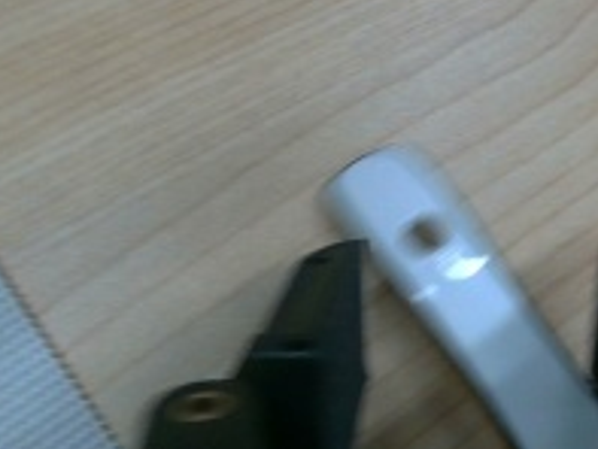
- the surface at (329, 201) to the surface at (86, 147) dist (millimetres): 43
- depth at the surface at (505, 219) (millimetres): 115
- depth at the surface at (217, 244) (millimetres): 116
- the surface at (289, 371) depth value (millimetres): 71
